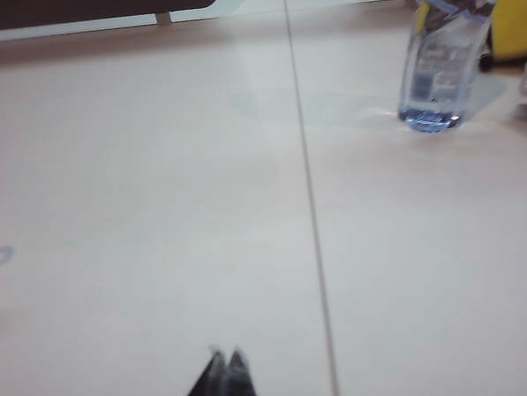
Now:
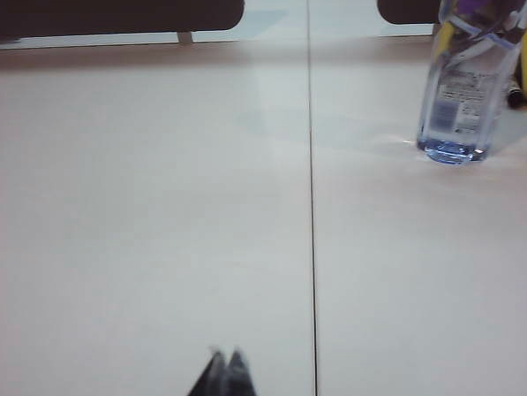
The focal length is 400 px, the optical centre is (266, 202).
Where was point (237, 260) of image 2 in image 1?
[248, 238]
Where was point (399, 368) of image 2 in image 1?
[398, 317]
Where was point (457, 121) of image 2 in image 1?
[433, 91]
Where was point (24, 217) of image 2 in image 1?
[44, 216]
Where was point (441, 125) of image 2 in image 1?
[419, 95]
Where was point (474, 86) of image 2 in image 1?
[448, 57]
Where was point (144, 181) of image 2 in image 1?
[150, 171]
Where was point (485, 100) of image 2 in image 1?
[460, 70]
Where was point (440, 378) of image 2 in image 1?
[432, 322]
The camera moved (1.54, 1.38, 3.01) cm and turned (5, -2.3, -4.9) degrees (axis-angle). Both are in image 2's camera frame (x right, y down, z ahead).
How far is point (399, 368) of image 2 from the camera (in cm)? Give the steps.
Match in image 1: (398, 317)
Lens distortion: small
With the camera's turn undone = (398, 317) rotated by (-5, 2.3, 4.9) degrees = (408, 370)
Parallax in x = 408 - 399 = 9 px, too small to triangulate
Depth by eye ~ 21.1 cm
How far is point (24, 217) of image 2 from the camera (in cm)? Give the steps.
Match in image 1: (44, 216)
Lens distortion: small
With the camera's turn undone = (44, 216) rotated by (-5, 2.3, 4.9) degrees = (62, 232)
Parallax in x = 62 - 24 = 38 px
Pixels from centre = 62 - 266 = -204 px
Depth = (focal length * move right - pixels from centre * move ahead) / parallax = (400 * 1.54 - (-204) * 3.01) / 38 = (616 - (-614.04)) / 38 = 1230.04 / 38 = 32.4 cm
